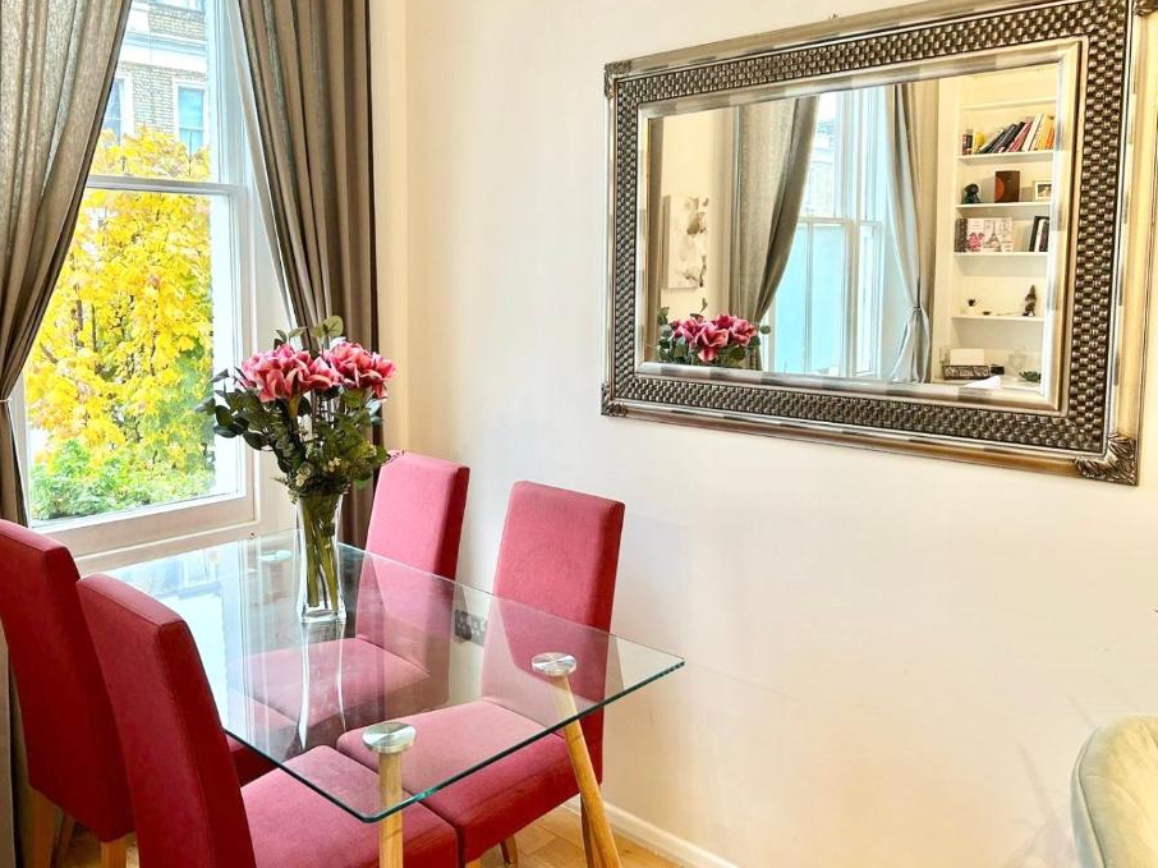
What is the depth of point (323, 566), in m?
2.309
